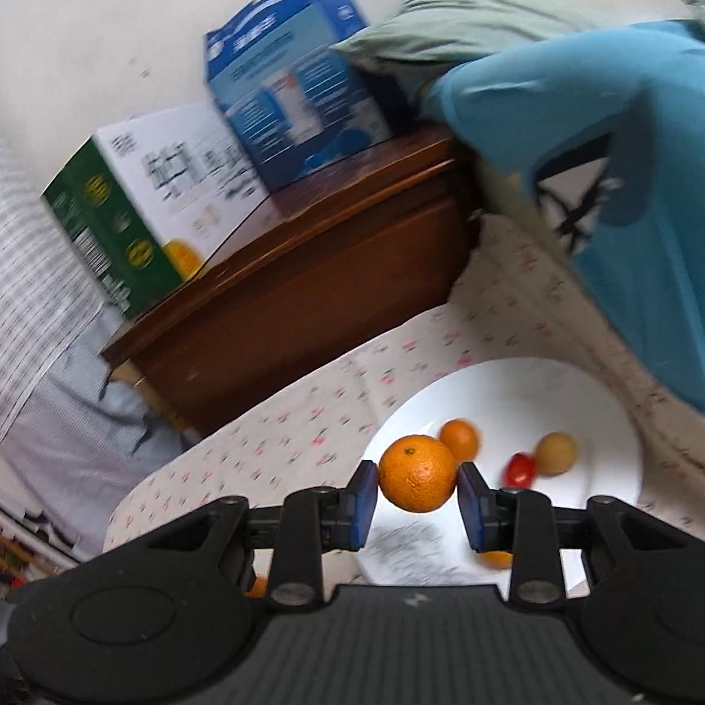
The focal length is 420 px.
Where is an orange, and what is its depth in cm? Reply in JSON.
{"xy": [416, 472], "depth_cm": 13.9}
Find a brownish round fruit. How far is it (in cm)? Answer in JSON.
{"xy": [556, 450], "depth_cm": 23.9}
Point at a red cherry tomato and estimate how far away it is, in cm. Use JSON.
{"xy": [522, 465], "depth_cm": 24.8}
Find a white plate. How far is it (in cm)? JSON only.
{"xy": [515, 399], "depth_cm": 30.7}
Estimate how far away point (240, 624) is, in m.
0.047
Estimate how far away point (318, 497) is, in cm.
9.8
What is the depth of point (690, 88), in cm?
9.0
